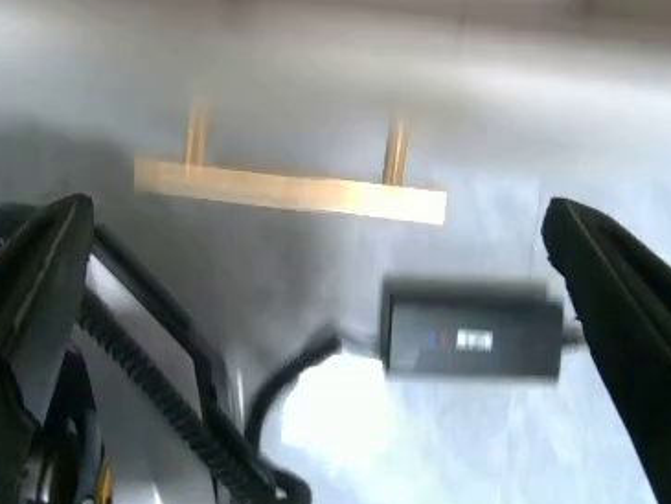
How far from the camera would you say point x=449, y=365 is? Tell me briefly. 80.1 centimetres or so.
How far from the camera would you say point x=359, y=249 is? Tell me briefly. 78.1 centimetres or so.
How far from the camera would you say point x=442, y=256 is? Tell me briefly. 79.1 centimetres or so.
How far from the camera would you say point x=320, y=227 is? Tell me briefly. 77.1 centimetres or so.
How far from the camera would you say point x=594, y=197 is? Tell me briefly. 79.0 centimetres or so.
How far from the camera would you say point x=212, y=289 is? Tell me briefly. 77.7 centimetres or so.
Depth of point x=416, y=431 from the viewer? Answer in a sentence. Point x=416, y=431 sits about 84.1 centimetres away.
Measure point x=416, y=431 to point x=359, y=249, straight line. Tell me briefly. Best guess: 26.8 centimetres.
